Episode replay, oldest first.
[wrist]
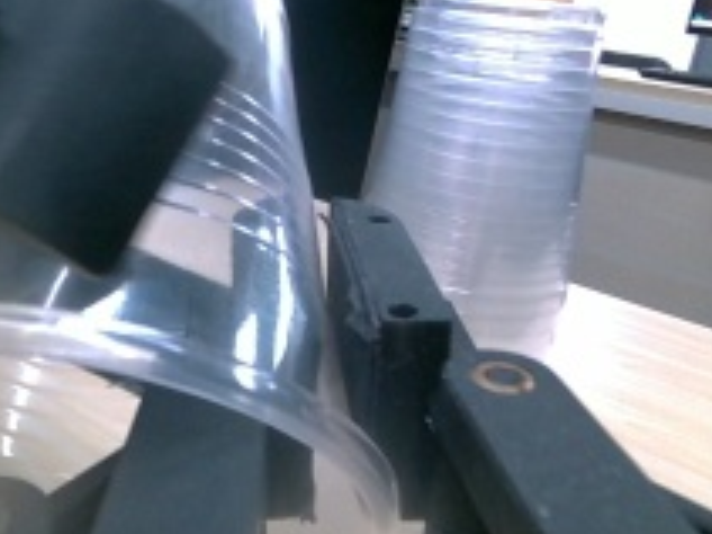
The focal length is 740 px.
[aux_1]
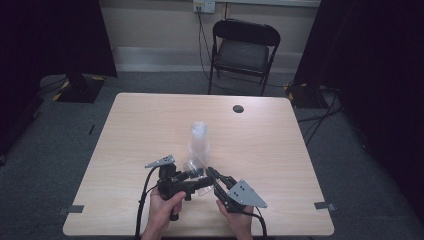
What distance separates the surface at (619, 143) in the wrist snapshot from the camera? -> Roughly 152.7cm.
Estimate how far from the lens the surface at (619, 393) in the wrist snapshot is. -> Maybe 41.0cm.
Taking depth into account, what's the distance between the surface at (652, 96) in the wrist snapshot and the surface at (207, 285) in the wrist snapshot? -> Best guess: 153.1cm.
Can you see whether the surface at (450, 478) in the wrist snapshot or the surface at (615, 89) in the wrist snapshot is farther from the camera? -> the surface at (615, 89) in the wrist snapshot
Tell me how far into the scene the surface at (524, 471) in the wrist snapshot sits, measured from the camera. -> Approximately 6.3cm.
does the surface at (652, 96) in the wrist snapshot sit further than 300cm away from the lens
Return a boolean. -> false
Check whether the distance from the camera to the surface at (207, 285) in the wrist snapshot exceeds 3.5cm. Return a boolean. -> true
